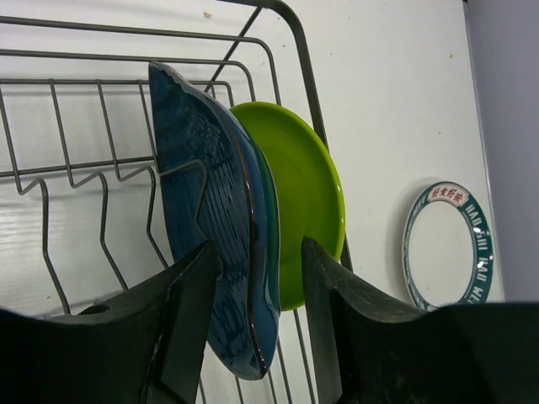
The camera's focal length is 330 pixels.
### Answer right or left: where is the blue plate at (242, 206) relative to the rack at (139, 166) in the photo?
right

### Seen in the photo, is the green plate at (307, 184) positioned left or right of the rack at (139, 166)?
right

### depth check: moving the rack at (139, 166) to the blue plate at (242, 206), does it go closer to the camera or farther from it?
closer

